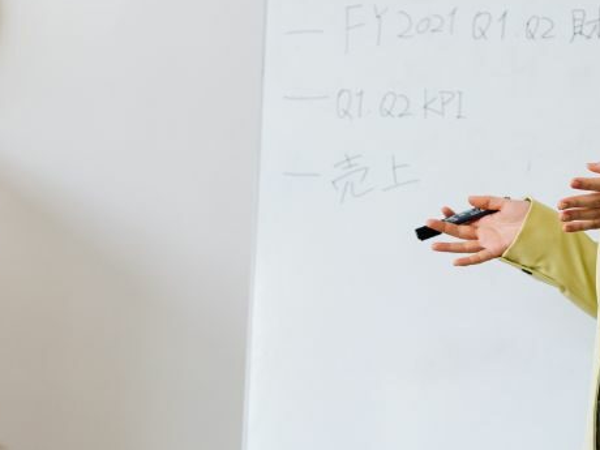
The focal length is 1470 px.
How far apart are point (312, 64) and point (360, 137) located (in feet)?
0.48

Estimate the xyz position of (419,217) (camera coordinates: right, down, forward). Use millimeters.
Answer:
(193, -13, 2379)

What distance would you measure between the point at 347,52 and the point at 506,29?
0.26m

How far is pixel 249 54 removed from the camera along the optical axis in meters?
2.78

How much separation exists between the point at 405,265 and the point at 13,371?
829mm

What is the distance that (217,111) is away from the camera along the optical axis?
2774 mm

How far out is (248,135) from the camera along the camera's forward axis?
2.78 m

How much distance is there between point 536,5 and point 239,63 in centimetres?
63

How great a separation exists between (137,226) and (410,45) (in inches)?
26.5

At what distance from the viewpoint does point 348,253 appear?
7.83 ft

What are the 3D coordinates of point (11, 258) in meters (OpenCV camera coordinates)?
(-0.53, 0.06, 2.77)

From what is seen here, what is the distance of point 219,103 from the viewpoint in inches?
109

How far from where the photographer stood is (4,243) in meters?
2.76

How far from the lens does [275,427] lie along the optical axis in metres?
2.37

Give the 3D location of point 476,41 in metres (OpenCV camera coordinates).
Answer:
(0.29, -0.30, 2.40)

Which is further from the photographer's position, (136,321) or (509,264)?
(136,321)

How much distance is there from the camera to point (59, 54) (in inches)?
109

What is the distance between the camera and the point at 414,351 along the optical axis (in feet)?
7.73

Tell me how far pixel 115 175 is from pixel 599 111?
36.6 inches

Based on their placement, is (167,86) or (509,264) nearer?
(509,264)
